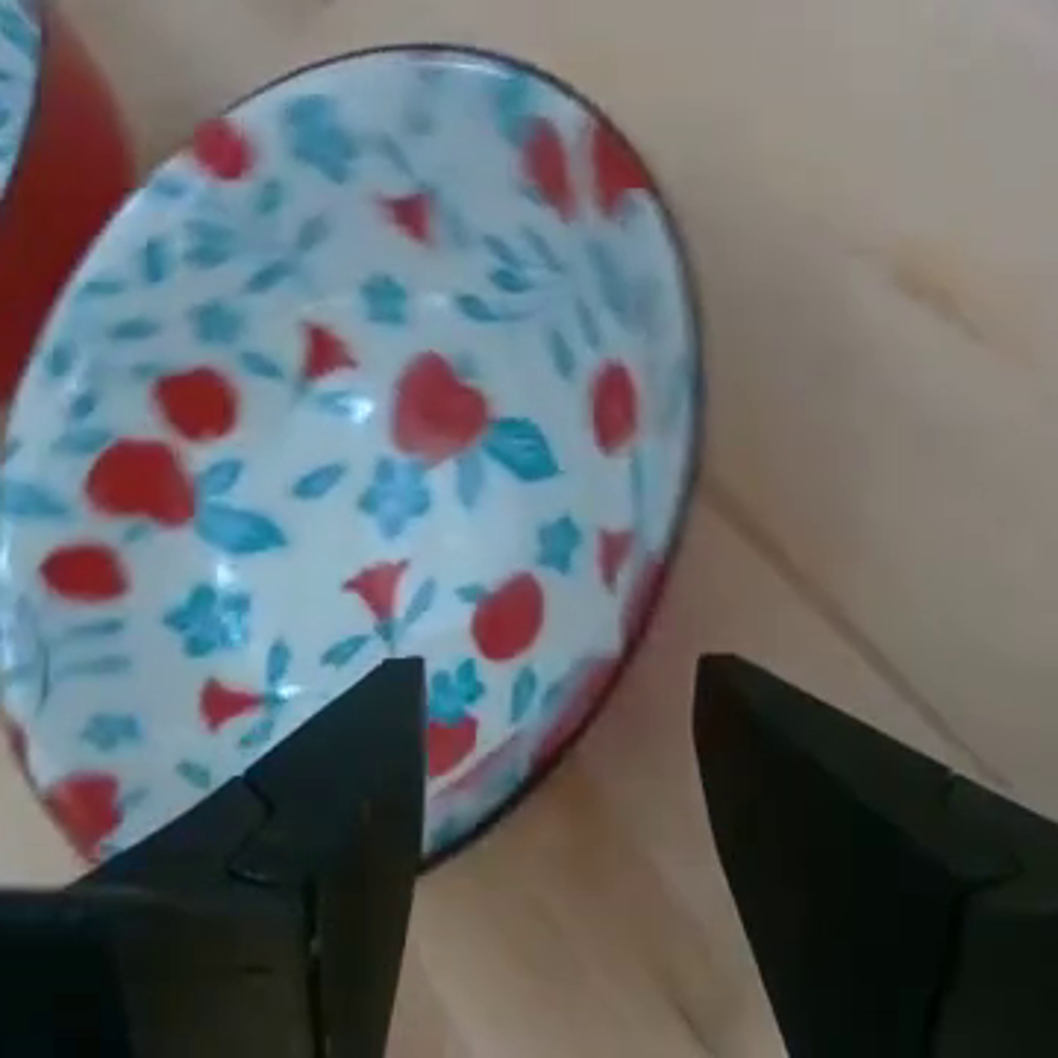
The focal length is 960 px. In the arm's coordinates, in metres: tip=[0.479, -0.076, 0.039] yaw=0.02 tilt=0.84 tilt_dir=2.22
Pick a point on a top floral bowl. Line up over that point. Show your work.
Top floral bowl: at (348, 456)
Where the gripper would land: (570, 704)
Offset right in the image: about -0.061 m
Offset up in the image: about 0.054 m
Image right, in the arm's axes = (cos(yaw), sin(yaw)) = (cos(0.02), sin(0.02)) = (1.000, 0.020)
Image up, in the arm's axes = (-sin(yaw), cos(yaw)) = (-0.020, 1.000)
Move = offset right * image right + offset up * image up = -0.061 * (1.000, 0.020) + 0.054 * (-0.020, 1.000) = (-0.062, 0.053) m
Target = tip + move = (0.479, -0.076) + (-0.062, 0.053) = (0.417, -0.023) m
Distance to move = sqrt((-0.062)^2 + 0.053^2) = 0.082 m
Already lined up (within 0.02 m)? 0.082 >= 0.02, so no
